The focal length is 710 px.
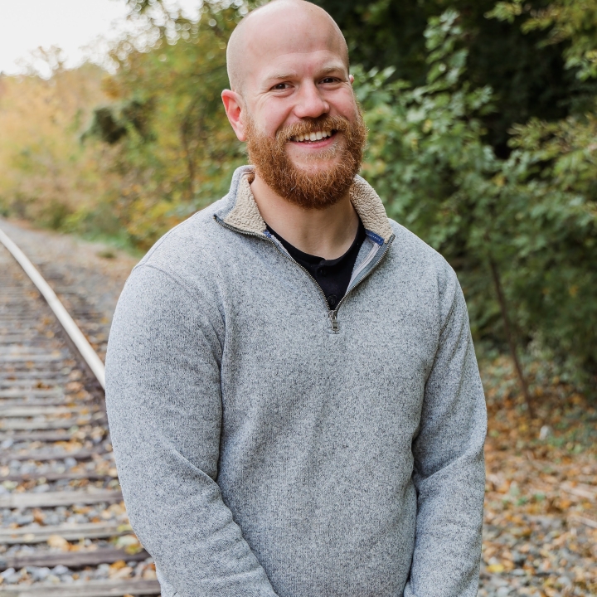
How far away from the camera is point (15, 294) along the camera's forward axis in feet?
32.1

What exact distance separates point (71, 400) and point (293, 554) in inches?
180

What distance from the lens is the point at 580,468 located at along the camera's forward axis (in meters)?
5.74

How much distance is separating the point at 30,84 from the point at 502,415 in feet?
88.8

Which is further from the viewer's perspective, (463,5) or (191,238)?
(463,5)

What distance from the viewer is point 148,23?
300 inches

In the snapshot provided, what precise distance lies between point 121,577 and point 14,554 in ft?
2.00

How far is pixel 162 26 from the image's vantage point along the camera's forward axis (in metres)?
7.42

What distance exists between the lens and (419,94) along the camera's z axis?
207 inches

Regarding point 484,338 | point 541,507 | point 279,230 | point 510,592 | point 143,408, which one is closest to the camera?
point 143,408

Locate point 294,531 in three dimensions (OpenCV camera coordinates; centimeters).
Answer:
(-1, 53, 159)

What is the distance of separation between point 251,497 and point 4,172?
99.7ft

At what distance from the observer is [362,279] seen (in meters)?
1.72

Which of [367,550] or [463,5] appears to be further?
[463,5]

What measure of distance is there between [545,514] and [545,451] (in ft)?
5.57

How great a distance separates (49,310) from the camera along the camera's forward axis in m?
8.59

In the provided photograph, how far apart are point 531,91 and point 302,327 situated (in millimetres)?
7907

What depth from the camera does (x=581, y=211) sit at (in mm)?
5547

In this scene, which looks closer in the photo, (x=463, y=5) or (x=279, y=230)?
(x=279, y=230)

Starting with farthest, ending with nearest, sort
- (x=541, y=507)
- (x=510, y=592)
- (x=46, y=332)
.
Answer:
(x=46, y=332) → (x=541, y=507) → (x=510, y=592)

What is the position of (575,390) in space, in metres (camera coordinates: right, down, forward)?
(3.02, 1.00, 7.70)

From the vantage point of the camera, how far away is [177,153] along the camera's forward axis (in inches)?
409

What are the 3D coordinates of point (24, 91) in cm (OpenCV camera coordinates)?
(-1125, -849, 2902)
